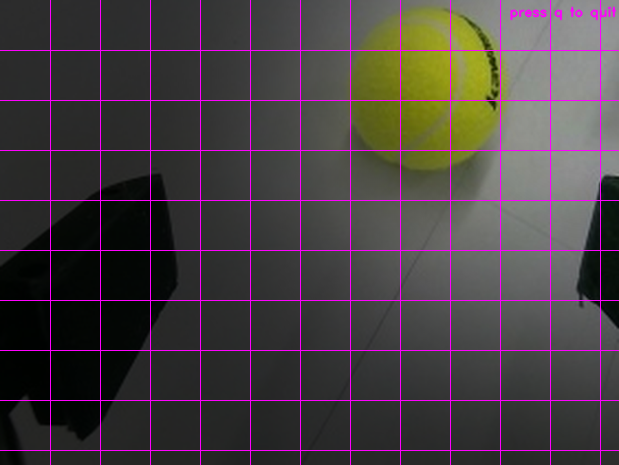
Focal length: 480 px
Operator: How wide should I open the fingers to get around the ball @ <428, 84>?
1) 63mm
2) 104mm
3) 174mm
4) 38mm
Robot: 1
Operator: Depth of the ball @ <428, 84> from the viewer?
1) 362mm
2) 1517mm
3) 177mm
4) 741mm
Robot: 3
